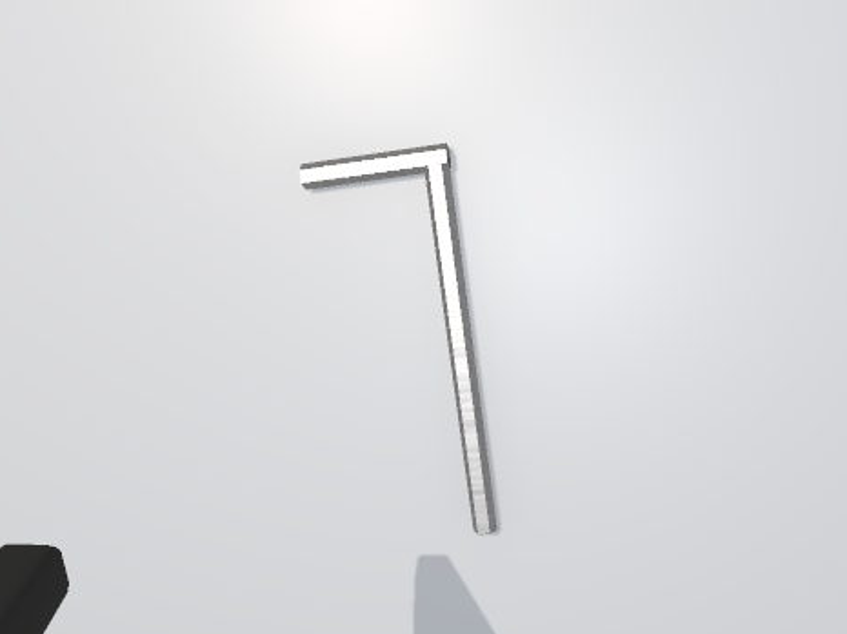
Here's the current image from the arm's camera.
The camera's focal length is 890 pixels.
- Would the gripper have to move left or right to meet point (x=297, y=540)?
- Left.
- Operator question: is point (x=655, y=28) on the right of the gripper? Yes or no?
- Yes.
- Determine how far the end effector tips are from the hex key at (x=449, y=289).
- Approximately 9.5 cm.
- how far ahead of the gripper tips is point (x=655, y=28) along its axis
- Approximately 10.9 cm.
